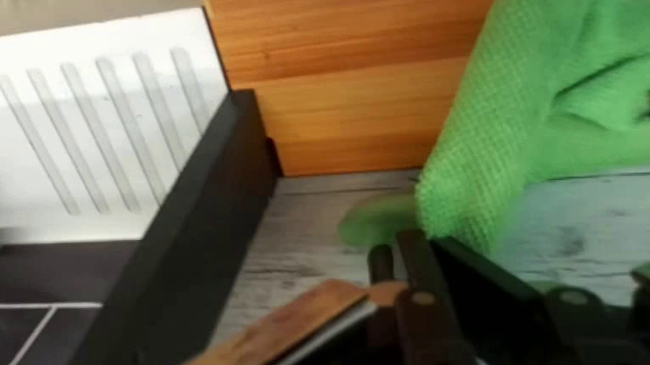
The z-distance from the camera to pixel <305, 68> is 25.6 cm.
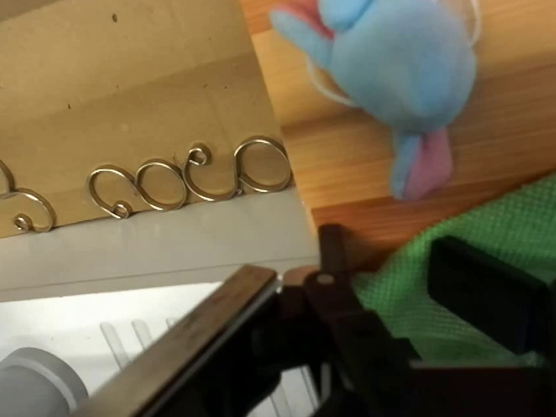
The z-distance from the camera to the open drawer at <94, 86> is 28.9 cm.
